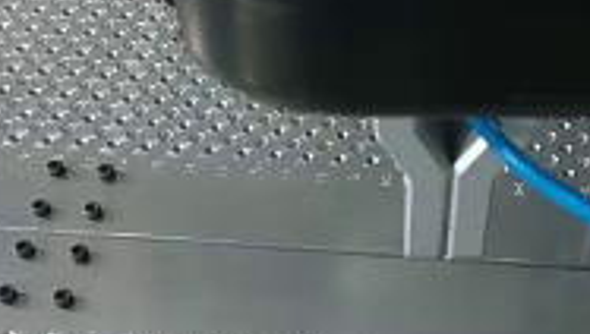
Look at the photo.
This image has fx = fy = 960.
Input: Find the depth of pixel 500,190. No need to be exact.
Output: about 0.56 m
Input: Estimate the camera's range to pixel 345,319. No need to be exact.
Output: about 0.51 m
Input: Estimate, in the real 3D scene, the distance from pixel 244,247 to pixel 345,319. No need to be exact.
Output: about 0.07 m
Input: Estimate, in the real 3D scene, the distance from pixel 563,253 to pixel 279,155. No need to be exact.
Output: about 0.18 m
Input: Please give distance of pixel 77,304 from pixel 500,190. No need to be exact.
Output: about 0.25 m
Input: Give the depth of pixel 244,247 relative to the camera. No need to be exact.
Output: about 0.54 m
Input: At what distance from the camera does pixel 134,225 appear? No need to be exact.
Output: about 0.56 m
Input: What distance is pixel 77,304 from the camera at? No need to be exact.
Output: about 0.52 m
